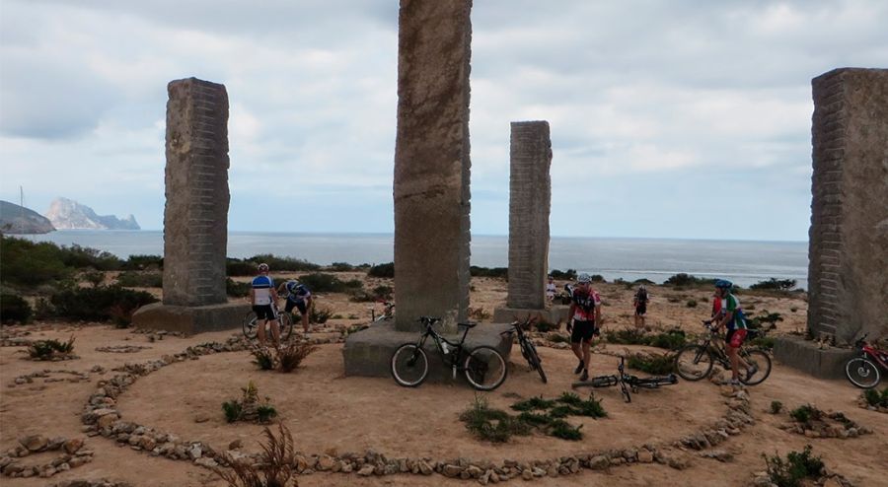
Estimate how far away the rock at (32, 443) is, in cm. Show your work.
Edge pixels: (20, 444), (49, 440)
Actual size ≈ 31.1 cm
Size in pixels = √((49 − 20)² + (444 − 440)²) = 29 px
Focal length ≈ 590 px
Distance from the camera = focal length × actual size / size in pixels = 590 × 31.1 / 29 = 632.7 cm
